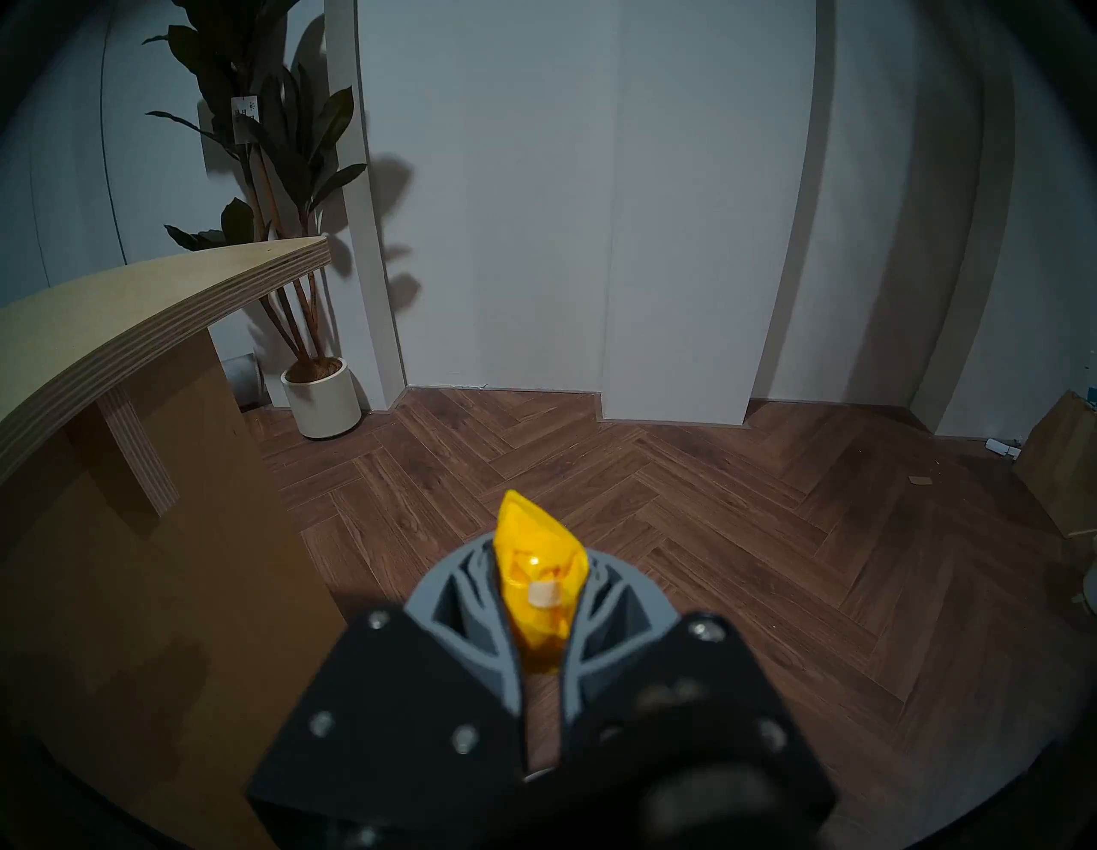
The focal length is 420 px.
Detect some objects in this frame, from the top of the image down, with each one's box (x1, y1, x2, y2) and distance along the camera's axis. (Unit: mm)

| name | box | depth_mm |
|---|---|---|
| green potted plant | [147, 0, 366, 438] | 919 |
| small white object | [231, 95, 259, 144] | 868 |
| small white object | [281, 358, 362, 438] | 1315 |
| small white object | [528, 581, 561, 609] | 87 |

